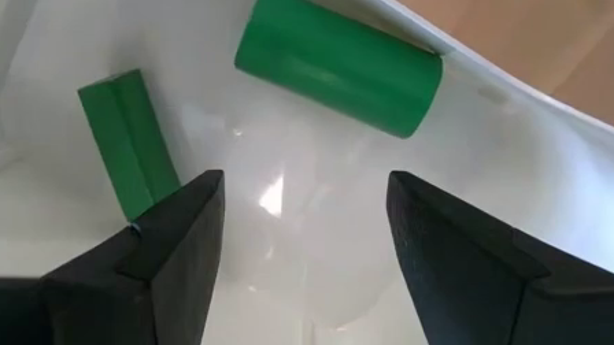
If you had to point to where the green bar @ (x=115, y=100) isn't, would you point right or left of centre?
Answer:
Right.
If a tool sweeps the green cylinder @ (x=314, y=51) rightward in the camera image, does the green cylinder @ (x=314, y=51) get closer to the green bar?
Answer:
No.
